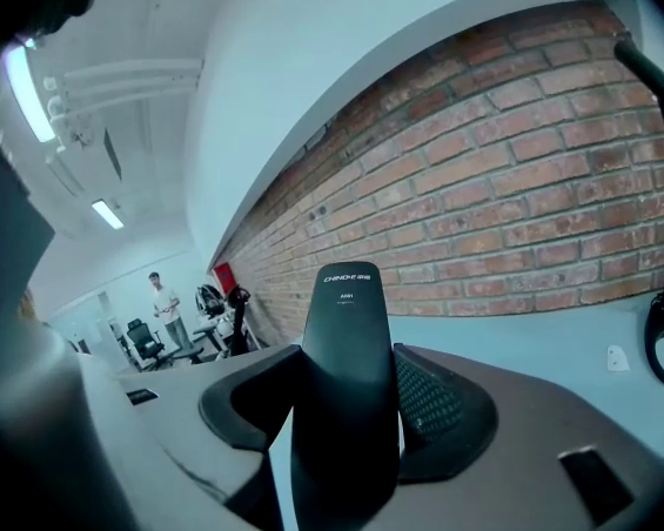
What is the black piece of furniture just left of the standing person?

It is an office chair.

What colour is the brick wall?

The brick wall is reddish-brown.

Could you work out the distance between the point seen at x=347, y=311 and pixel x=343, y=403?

5.6 cm

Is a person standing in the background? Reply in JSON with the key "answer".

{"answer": "yes"}

